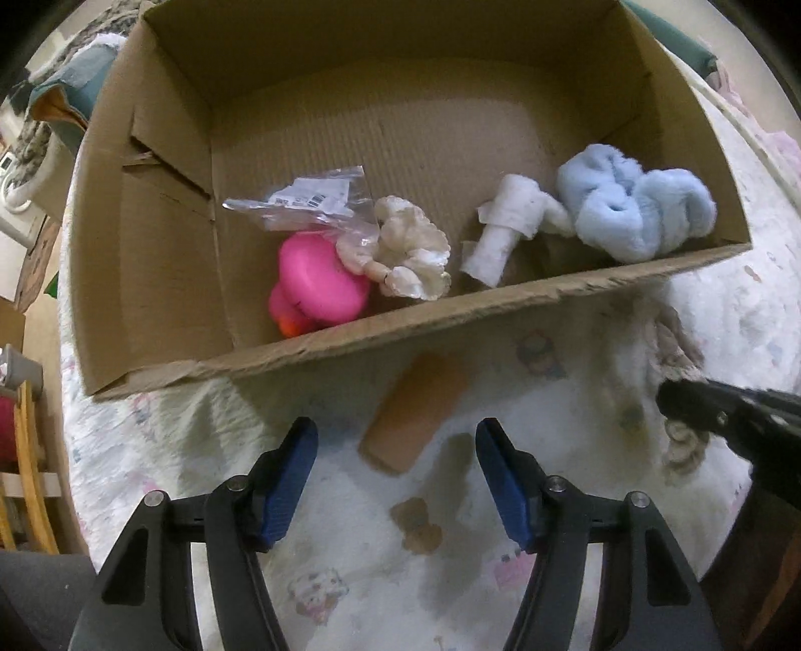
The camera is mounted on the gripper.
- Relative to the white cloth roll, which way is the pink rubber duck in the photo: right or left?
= left
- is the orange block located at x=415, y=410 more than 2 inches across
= no
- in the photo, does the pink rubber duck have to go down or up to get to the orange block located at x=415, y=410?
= down
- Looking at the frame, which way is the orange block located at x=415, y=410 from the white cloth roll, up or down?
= down
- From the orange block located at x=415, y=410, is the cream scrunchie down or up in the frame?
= up
